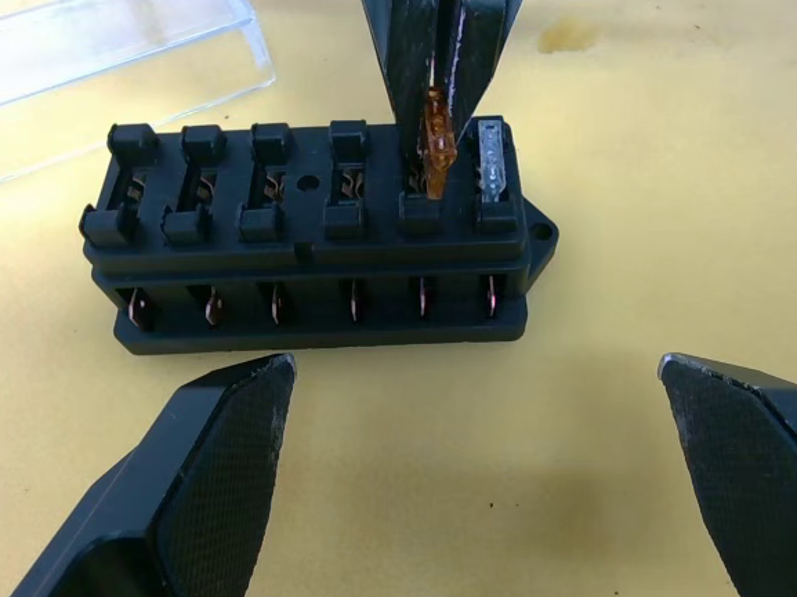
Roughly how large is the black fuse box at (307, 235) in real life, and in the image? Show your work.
Actual span ≈ 9.7 cm
Edges: (86, 240), (557, 231)
Span in the image = √((557 − 86)² + (240 − 231)²) = 471 px
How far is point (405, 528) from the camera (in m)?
0.102
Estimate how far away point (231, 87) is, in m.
0.161
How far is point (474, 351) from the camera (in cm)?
12.0
